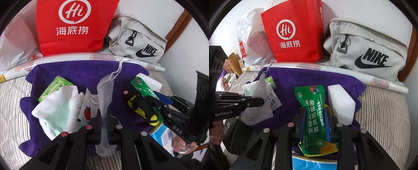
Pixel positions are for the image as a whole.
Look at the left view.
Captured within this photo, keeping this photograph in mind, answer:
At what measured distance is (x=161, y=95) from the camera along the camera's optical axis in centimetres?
15.2

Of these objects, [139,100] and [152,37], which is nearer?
[139,100]

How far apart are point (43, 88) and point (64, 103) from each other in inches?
3.55

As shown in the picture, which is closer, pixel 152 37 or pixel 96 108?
pixel 96 108

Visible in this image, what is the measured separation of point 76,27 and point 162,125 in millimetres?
342

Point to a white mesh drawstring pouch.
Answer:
(105, 94)

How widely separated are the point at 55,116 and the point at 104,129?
0.241 feet

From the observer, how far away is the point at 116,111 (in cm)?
18.2

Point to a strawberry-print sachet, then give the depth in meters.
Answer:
[86,112], 0.124 meters

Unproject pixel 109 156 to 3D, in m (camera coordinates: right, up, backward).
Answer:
(0.013, -0.146, -0.133)

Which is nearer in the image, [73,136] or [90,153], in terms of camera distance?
[73,136]

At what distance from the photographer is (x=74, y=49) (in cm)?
23.0

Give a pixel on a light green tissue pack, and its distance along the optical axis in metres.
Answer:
[54, 86], 0.145 metres

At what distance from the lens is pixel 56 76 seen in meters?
0.17

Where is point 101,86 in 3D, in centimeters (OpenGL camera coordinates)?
(-0.3, 0.6, -10.3)

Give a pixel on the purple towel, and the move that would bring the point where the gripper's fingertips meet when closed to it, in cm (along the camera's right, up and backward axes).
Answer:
(78, 73), offset (-6.4, 8.0, -6.8)

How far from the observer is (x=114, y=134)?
71 mm

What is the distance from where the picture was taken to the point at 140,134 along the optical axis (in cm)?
6.5

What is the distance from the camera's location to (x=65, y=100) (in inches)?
4.27

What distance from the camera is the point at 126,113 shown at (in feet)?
0.60

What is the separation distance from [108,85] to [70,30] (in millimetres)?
204
